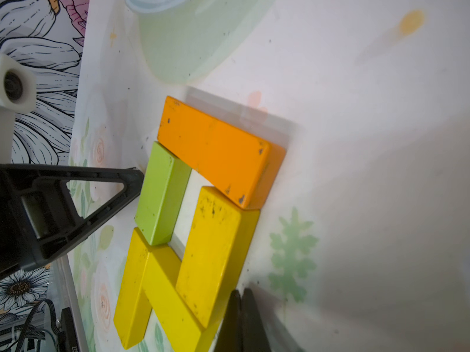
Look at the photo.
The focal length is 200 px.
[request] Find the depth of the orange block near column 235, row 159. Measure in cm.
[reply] around 8.8 centimetres
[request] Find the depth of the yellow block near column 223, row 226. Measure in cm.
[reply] around 9.2 centimetres
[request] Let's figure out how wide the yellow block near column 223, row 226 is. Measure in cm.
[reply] around 3.3 centimetres
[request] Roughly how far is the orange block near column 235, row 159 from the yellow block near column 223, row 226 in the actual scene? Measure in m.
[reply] around 0.029 metres
